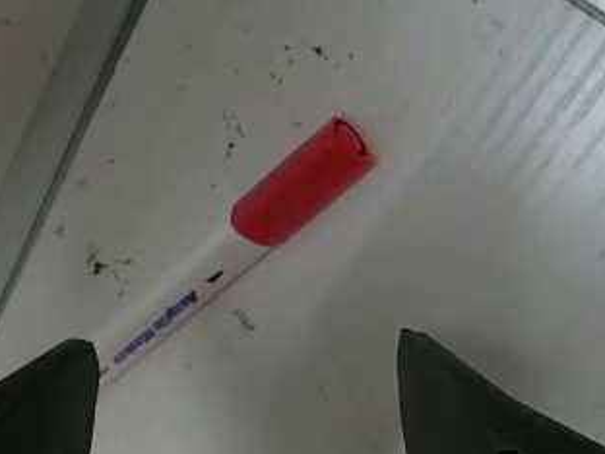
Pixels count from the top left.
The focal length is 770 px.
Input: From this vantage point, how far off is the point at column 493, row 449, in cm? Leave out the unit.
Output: 8.8
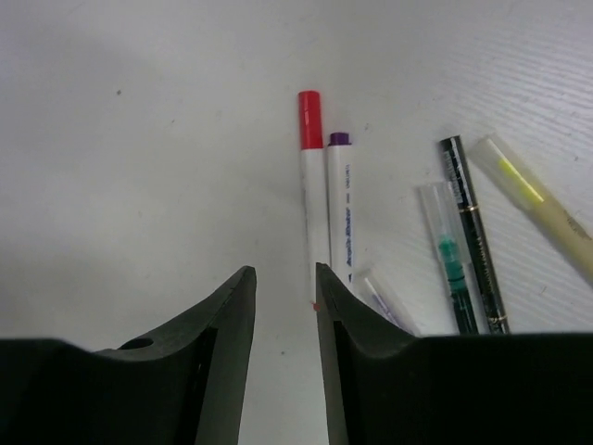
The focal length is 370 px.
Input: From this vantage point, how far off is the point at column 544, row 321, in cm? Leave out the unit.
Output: 18.1
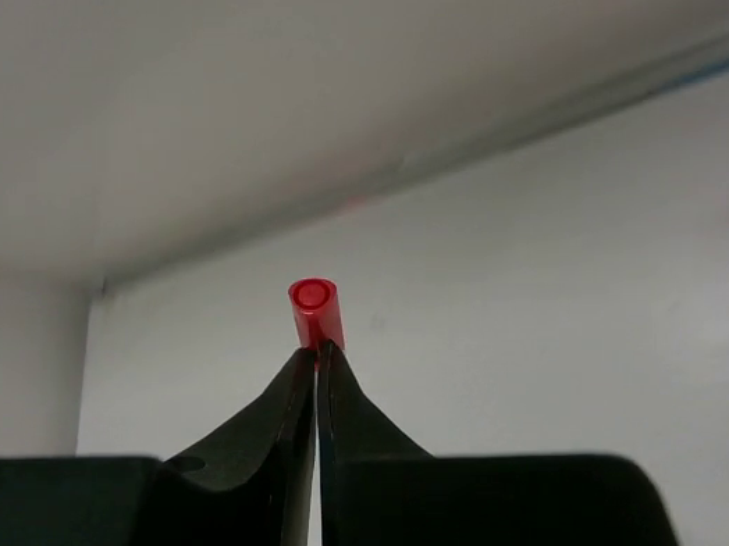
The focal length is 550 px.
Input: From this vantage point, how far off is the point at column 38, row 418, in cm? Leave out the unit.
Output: 76.0
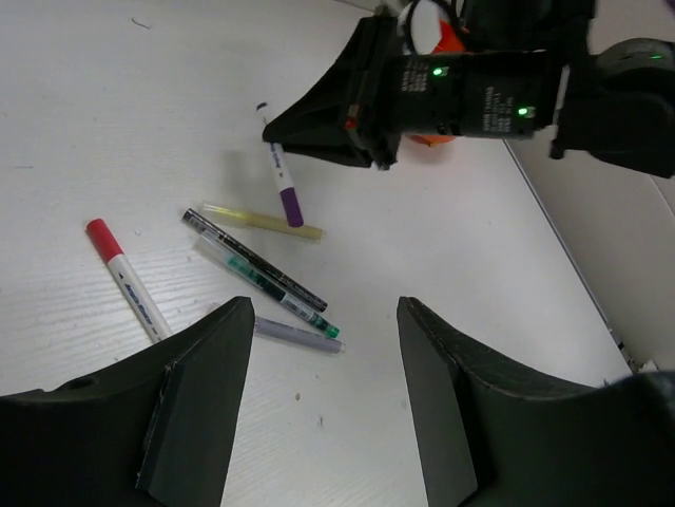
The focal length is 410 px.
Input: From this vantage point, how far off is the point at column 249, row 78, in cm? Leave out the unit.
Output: 43.6
